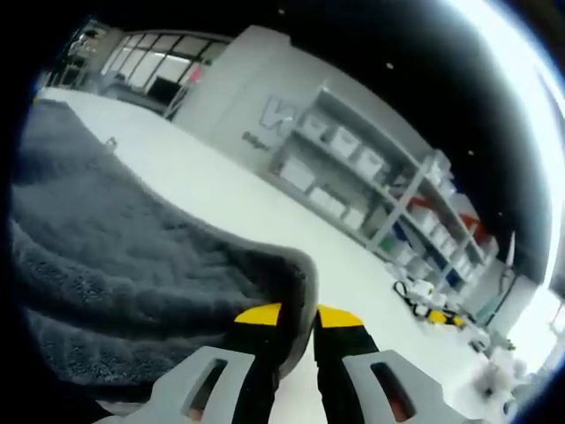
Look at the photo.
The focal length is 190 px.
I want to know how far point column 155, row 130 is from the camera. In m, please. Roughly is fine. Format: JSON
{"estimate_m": 0.44}
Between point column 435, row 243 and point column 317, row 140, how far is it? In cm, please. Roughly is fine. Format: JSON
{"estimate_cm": 213}
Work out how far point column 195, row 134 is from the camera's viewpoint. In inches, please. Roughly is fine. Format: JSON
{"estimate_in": 88}
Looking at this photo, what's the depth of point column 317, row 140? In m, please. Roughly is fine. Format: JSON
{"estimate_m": 1.77}
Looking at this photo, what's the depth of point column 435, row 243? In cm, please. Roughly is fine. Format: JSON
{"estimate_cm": 211}
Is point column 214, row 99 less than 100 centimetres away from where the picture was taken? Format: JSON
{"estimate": false}
